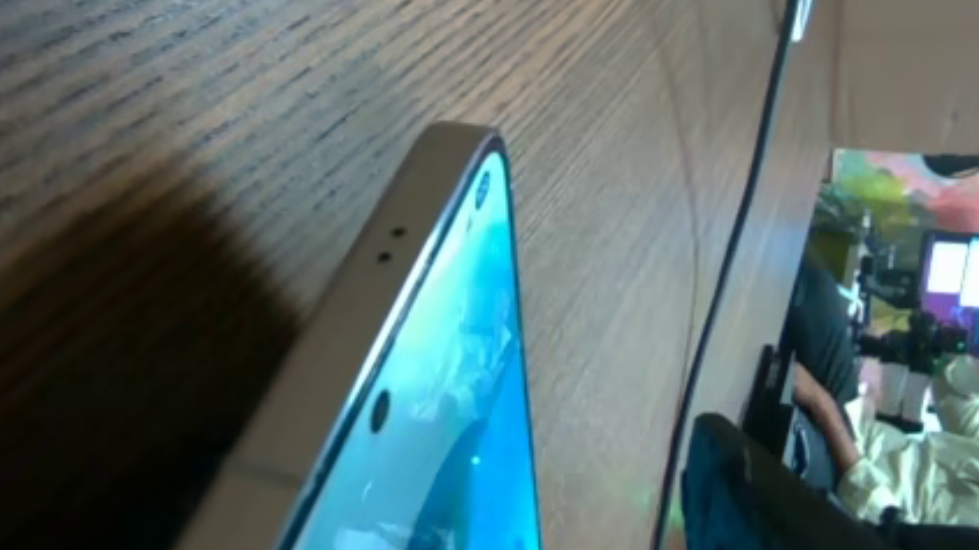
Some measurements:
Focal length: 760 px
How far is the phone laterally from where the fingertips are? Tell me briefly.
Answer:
Roughly 0.4 inches left for the phone.
